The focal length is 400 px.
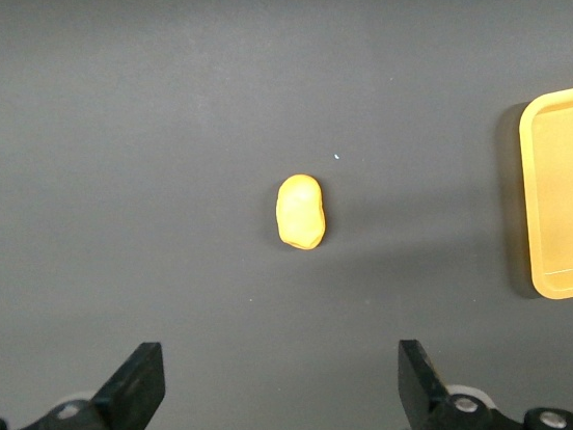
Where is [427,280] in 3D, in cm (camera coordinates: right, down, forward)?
(18.9, 8.8, 52.9)

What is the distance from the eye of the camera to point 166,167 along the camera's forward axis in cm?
51.6

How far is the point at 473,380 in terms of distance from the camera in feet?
1.820

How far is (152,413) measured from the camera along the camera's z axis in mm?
144

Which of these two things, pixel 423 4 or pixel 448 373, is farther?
pixel 448 373

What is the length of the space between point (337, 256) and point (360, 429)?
267 mm

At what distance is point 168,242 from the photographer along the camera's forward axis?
1.758 ft

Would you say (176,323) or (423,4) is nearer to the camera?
(423,4)

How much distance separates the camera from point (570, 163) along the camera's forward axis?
1.592 feet

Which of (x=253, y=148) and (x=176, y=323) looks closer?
(x=253, y=148)

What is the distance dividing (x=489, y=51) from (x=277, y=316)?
42.9cm

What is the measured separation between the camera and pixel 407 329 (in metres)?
0.545

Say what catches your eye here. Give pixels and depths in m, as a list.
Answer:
- potato [301,213]: 0.483 m

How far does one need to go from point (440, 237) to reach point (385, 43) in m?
0.253

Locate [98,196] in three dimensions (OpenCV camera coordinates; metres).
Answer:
(-0.242, -0.023, 0.528)

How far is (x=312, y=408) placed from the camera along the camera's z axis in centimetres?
57.6

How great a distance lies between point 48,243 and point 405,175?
0.475 metres

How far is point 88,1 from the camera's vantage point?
481 mm
